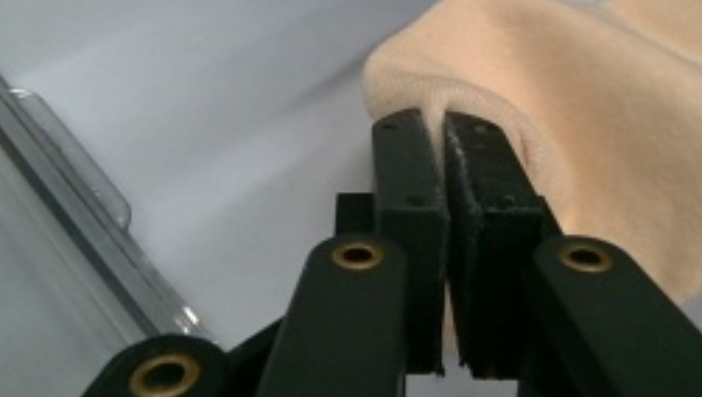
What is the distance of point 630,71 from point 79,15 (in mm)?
129

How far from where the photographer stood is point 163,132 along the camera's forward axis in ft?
0.430

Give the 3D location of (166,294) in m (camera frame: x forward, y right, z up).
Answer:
(0.112, -0.033, -0.017)

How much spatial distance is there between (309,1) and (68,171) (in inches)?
2.92

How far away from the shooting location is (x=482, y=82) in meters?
0.126

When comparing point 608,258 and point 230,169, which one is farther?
point 230,169

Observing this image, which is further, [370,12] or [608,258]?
[370,12]

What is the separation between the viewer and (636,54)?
12.8 centimetres

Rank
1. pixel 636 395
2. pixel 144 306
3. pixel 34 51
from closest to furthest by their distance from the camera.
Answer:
pixel 636 395 < pixel 144 306 < pixel 34 51

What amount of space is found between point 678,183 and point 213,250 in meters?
0.091

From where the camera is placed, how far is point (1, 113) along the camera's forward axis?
12.7 cm

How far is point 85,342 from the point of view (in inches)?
4.17

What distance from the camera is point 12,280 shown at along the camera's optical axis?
0.110 m

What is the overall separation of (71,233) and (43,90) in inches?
1.52

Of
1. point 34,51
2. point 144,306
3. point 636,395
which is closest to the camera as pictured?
point 636,395

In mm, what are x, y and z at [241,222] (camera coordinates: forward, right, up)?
(122, -22, -5)

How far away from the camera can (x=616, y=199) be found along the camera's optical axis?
0.120 metres

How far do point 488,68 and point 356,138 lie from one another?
0.033 metres

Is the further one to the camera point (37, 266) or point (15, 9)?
point (15, 9)

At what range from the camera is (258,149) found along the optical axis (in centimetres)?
13.2

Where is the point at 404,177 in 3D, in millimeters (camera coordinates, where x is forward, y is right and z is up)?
(83, 7, 3)

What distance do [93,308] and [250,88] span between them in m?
0.059

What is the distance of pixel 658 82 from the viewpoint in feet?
0.405
